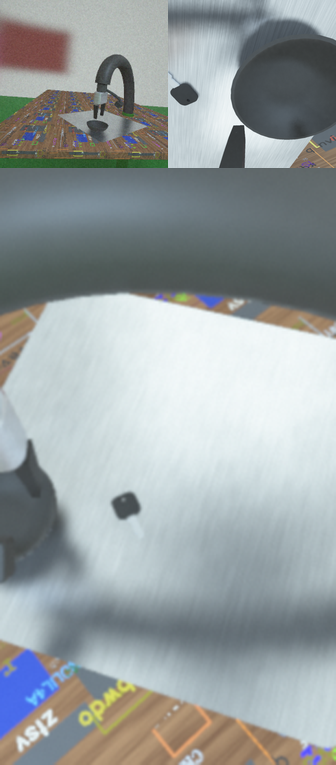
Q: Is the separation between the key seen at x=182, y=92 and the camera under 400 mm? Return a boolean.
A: true
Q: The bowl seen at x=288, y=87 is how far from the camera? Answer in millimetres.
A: approximately 161 mm
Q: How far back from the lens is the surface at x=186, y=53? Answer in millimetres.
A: approximately 146 mm
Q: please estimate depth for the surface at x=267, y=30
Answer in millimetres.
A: approximately 134 mm
